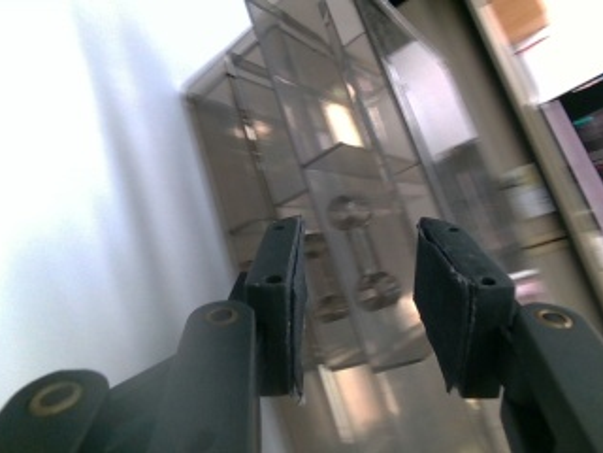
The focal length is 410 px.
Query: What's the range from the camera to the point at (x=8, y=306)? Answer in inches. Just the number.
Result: 5
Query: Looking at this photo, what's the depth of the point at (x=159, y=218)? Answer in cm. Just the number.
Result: 18
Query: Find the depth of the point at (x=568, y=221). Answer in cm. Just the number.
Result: 107
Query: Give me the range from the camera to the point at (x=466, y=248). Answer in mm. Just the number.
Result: 86
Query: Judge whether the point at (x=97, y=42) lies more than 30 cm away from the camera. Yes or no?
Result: no
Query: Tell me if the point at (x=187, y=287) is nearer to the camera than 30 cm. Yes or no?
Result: yes
